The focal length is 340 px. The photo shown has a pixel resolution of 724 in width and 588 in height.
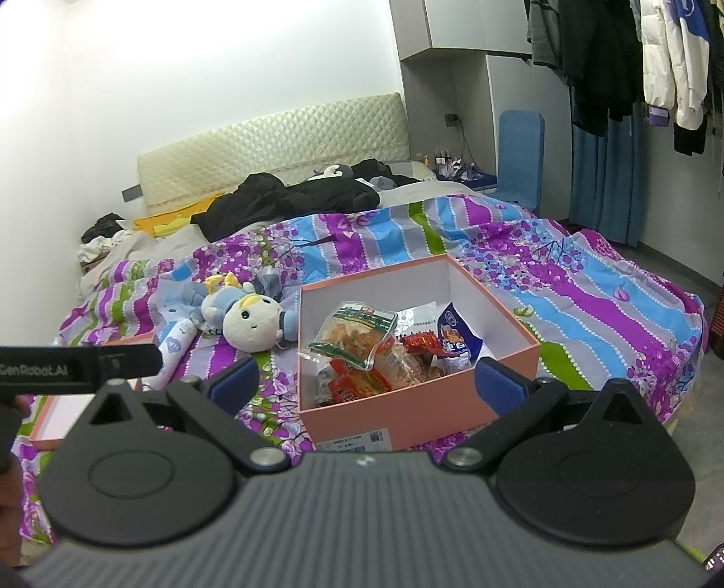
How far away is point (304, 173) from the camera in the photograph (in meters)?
2.086

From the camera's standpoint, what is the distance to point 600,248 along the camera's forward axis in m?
0.742

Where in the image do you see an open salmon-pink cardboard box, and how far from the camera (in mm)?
(407, 412), 380 mm

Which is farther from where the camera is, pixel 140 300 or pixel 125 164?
pixel 125 164

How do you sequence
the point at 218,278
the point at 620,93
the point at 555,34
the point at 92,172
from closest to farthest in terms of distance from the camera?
the point at 218,278, the point at 620,93, the point at 555,34, the point at 92,172

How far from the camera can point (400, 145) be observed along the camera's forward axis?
2146mm

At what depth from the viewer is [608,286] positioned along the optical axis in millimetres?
641

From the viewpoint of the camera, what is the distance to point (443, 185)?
53.56 inches

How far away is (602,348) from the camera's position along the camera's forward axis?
478 millimetres

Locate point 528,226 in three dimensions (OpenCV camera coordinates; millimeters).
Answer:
(478, -161, 915)

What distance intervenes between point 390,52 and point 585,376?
230.2cm

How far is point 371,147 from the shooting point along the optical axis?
6.915ft

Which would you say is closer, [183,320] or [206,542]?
[206,542]

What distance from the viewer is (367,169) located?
1.798 m

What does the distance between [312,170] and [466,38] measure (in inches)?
50.85

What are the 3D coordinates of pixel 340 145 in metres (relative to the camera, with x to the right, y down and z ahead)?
(-0.176, -0.880, 2.062)

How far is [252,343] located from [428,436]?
390 mm

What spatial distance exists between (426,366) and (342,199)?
796mm
